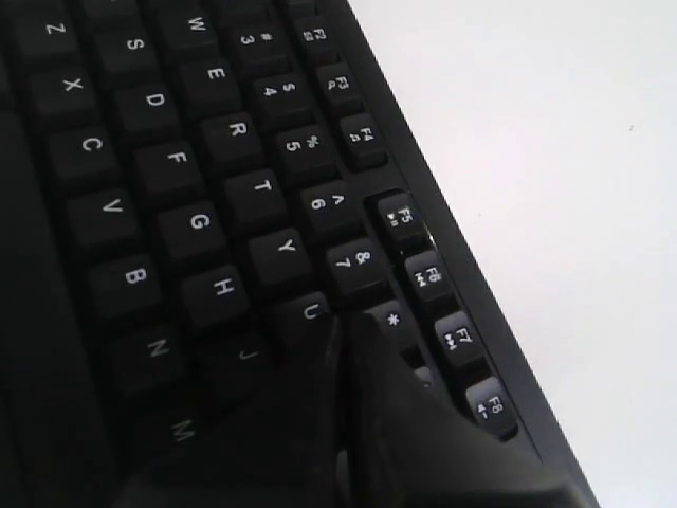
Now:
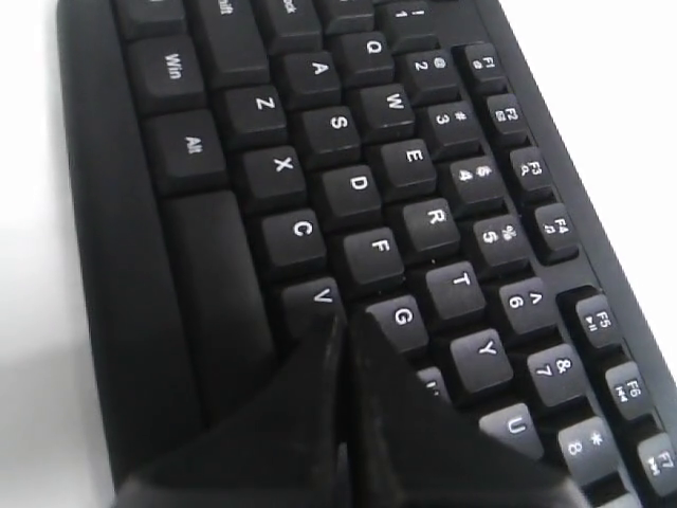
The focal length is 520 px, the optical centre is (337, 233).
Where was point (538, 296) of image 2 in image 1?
[341, 198]
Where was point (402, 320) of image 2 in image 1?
[198, 224]
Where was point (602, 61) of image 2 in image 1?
out of view
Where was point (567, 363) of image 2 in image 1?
[367, 255]
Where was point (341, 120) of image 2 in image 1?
[137, 41]
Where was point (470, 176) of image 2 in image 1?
[274, 91]
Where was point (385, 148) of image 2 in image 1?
[184, 67]
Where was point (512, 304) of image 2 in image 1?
[314, 205]
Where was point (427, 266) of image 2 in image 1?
[229, 175]
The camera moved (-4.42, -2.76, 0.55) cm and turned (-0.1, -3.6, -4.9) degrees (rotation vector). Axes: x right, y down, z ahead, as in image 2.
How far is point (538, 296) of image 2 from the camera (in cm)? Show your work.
Match in image 1: (341, 198)
Lens distortion: small
Without the rotation = (341, 198) rotated by (0.1, 3.6, 4.9) degrees = (377, 199)
Disparity in x = 377 - 538 = -161 px
Pixels from centre = 377 - 337 = 40 px
Depth = (focal length * move right - pixels from centre * move ahead) / disparity = (520 * (-4.42) - 40 * 0.55) / (-161) = (-2298.4 - 22) / (-161) = -2320.4 / (-161) = 14.4 cm
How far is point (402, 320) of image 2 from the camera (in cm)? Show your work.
Match in image 1: (198, 224)
Lens distortion: small
Without the rotation = (198, 224) rotated by (0.1, 3.6, 4.9) degrees = (234, 213)
Disparity in x = 234 - 402 = -168 px
Pixels from centre = 234 - 337 = -103 px
Depth = (focal length * move right - pixels from centre * move ahead) / disparity = (520 * (-4.42) - (-103) * 0.55) / (-168) = (-2298.4 - (-56.65)) / (-168) = -2241.75 / (-168) = 13.3 cm
